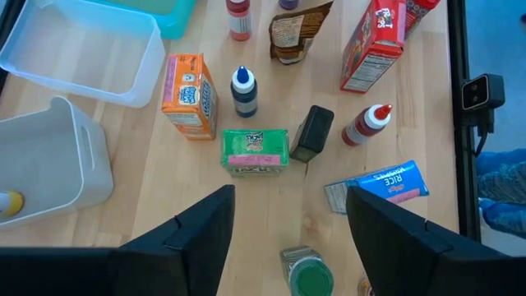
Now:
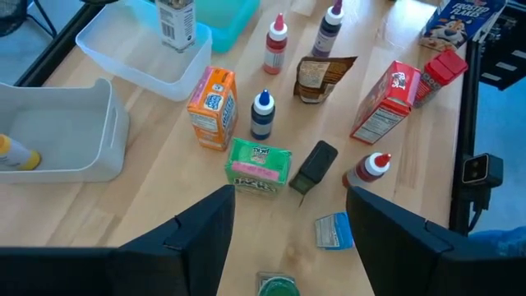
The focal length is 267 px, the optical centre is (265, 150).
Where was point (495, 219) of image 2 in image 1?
hidden
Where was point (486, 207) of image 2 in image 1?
[491, 130]
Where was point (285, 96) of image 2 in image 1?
[262, 61]
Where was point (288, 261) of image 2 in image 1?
[307, 232]
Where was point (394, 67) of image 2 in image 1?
[376, 4]
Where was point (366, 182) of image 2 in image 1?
[368, 136]
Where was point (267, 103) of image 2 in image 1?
[247, 80]
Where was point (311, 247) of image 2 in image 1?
[327, 212]
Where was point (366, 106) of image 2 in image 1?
[351, 53]
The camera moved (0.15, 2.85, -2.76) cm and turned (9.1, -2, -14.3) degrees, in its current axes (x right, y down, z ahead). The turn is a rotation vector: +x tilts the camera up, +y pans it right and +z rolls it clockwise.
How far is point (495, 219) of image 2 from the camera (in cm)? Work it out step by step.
Same point in image 1: hidden, so can't triangulate
Estimated depth ≈ 127.2 cm
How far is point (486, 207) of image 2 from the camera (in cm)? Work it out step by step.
Same point in image 1: (491, 130)
Lens distortion: small
With the camera's turn undone = (491, 130) rotated by (-9.1, 2, 14.3) degrees = (504, 233)
Shift in y = 233 - 207 = 26 px
Pixels from centre = 233 - 150 = 83 px
Depth = (focal length × move down - pixels from centre × move ahead) / shift = (267 × 2.85 - 83 × (-2.76)) / 26 = (760.95 - (-229.08)) / 26 = 990.03 / 26 = 38.1 cm
